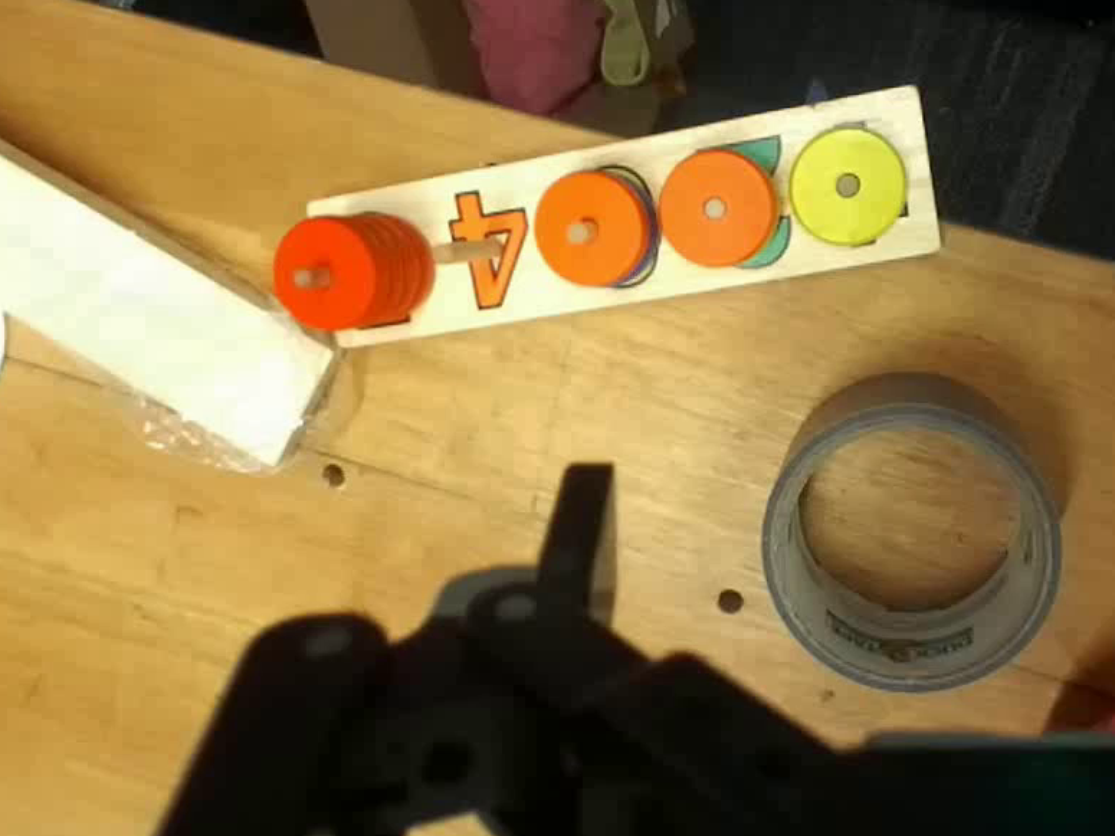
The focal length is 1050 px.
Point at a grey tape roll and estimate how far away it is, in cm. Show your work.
Position in the image: (911, 651)
Edges: (782, 619), (1027, 457)
Apparent size = sqrt((1027 - 782)**2 + (619 - 457)**2) = 294 px
Real size ~ 9.0 cm
Distance from the camera = focal length * real size / apparent size = 1050 * 9.0 / 294 = 32.1 cm
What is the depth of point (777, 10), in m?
1.212
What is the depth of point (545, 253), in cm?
33.9
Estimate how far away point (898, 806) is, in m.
0.077
